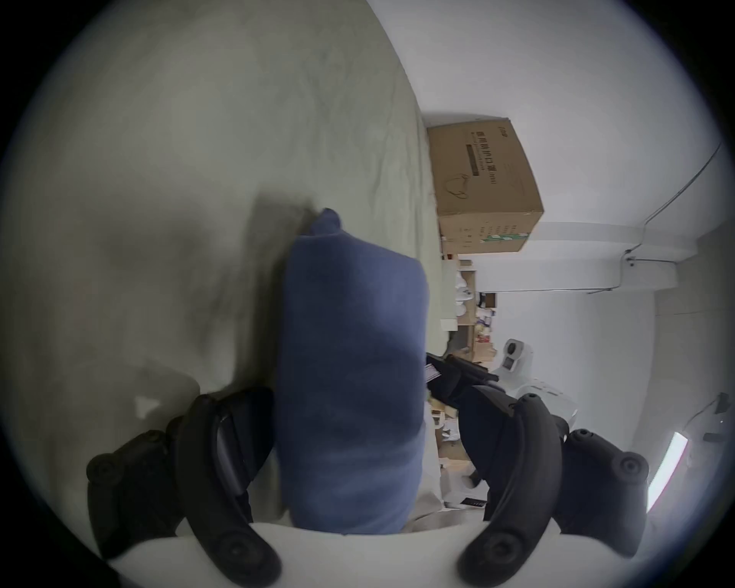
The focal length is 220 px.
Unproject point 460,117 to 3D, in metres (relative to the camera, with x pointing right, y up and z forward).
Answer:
(0.493, 0.948, 0.840)

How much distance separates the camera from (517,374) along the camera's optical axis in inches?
7.62

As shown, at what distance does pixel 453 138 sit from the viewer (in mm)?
889

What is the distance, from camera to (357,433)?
71 mm

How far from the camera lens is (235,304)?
7.4 centimetres

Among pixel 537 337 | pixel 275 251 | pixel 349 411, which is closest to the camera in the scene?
pixel 349 411

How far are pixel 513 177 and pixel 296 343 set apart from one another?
1.11 meters

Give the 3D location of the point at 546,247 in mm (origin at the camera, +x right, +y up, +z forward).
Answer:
(2219, 589, 2082)

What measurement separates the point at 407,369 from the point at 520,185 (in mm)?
1069

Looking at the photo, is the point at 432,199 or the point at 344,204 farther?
the point at 432,199

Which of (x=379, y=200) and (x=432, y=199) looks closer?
(x=379, y=200)

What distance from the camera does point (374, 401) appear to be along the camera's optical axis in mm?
77

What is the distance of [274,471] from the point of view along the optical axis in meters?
0.08

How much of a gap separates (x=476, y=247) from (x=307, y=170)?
1.25 meters

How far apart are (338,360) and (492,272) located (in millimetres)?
3339

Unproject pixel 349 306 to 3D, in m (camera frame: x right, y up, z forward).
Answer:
(-0.007, -0.004, 0.081)

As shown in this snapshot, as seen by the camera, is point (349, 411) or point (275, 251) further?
point (275, 251)

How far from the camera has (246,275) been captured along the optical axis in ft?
0.26

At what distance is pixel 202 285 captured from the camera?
0.06m

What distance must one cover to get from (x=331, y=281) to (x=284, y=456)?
0.07 meters

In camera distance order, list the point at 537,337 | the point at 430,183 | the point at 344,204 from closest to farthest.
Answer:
the point at 344,204 < the point at 430,183 < the point at 537,337

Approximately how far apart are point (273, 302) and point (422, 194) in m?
0.48

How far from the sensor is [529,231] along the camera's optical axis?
86.8 centimetres
